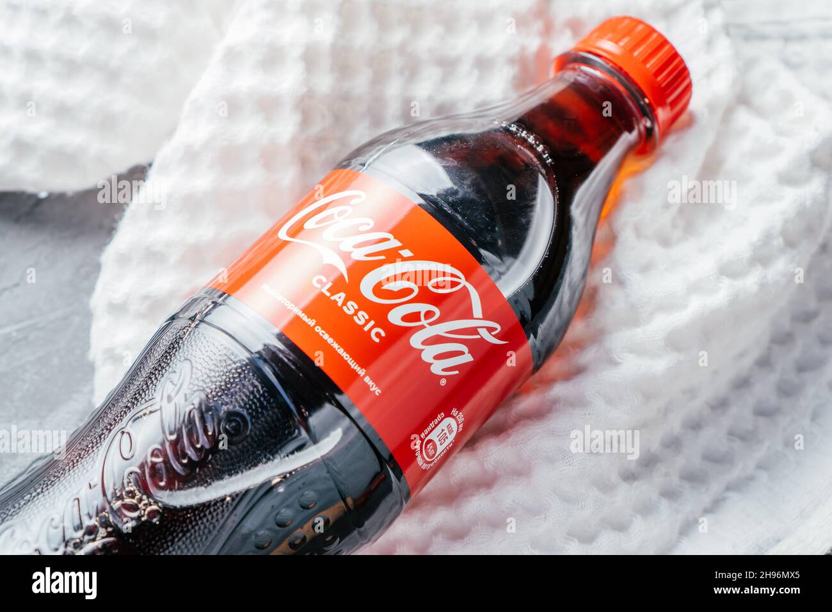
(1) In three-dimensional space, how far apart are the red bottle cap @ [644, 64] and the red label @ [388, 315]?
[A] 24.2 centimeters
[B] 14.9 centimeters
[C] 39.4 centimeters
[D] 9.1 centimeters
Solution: [D] 9.1 centimeters
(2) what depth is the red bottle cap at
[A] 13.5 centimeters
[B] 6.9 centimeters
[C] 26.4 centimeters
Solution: [C] 26.4 centimeters
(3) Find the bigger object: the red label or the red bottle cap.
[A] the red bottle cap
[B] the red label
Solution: [B] the red label
